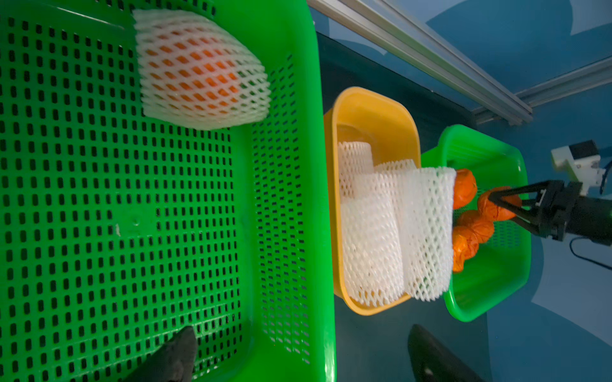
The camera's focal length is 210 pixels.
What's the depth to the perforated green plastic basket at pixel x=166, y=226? Close to 19.6 centimetres.
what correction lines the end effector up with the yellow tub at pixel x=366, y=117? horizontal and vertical Approximately 8.6 centimetres to the right and 5.3 centimetres up.
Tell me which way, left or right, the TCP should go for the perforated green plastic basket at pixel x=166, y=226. For the perforated green plastic basket at pixel x=166, y=226, it's left.
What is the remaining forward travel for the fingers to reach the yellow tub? It's 24.4 centimetres.
